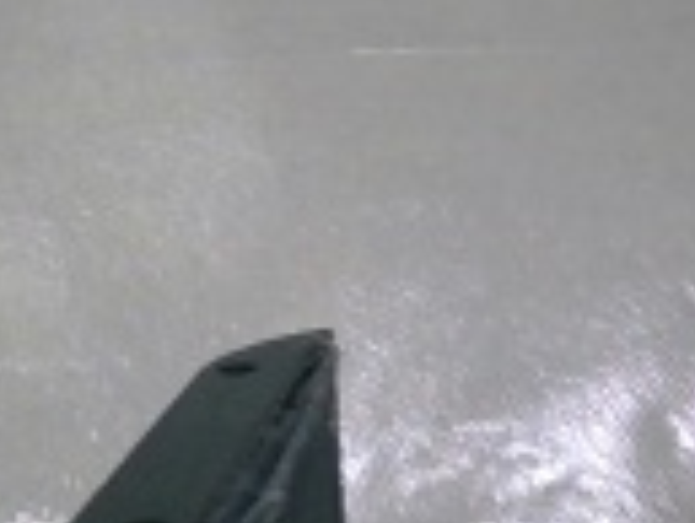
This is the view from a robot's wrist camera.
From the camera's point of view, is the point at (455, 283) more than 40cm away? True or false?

False

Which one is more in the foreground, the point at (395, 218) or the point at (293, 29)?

The point at (395, 218)

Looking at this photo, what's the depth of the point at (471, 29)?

26.6cm

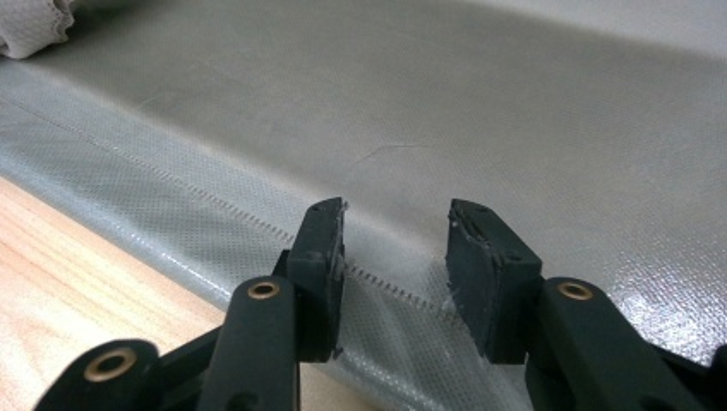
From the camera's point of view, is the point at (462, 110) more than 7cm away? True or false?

True

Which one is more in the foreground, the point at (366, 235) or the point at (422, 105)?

The point at (366, 235)

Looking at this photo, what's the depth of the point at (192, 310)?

9.4cm

